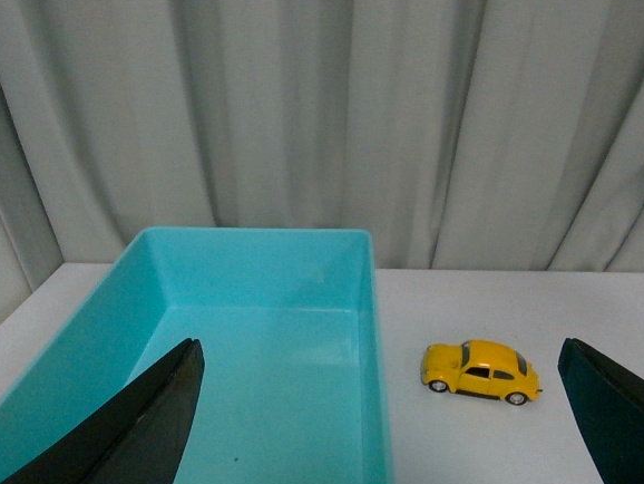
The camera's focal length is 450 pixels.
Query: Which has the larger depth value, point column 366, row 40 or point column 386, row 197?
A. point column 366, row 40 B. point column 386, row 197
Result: B.
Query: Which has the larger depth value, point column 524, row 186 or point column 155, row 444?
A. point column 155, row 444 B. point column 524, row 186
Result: B.
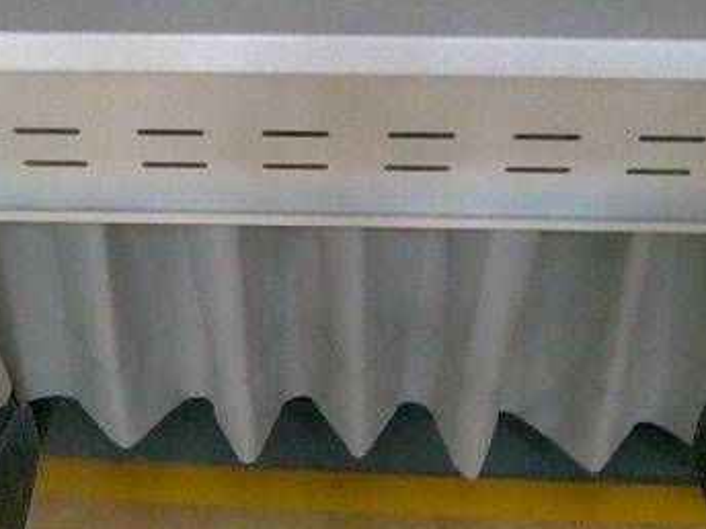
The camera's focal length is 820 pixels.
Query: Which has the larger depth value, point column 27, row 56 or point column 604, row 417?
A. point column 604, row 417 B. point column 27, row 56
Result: A.
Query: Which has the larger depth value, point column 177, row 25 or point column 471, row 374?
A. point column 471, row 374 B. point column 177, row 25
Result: A.
